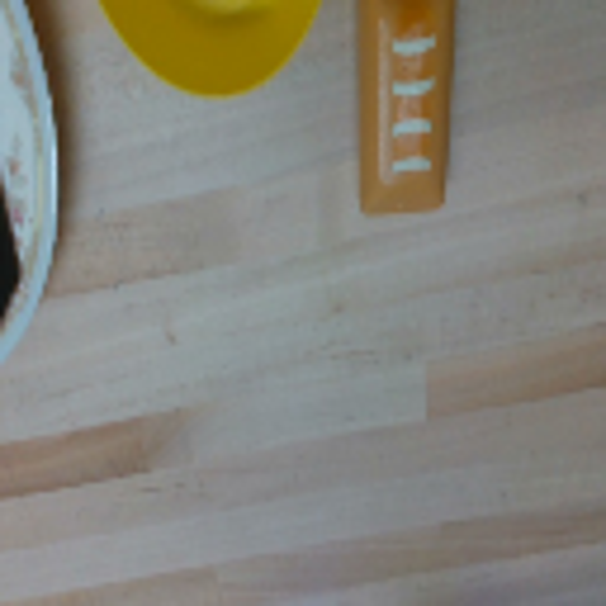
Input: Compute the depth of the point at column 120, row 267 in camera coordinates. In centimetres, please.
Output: 35
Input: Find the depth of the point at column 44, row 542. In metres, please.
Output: 0.43
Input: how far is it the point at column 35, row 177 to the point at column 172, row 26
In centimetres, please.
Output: 10
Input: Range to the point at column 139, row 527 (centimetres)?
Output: 42
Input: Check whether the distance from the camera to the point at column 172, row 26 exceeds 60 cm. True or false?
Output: false
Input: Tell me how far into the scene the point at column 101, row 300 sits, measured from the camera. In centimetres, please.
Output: 36
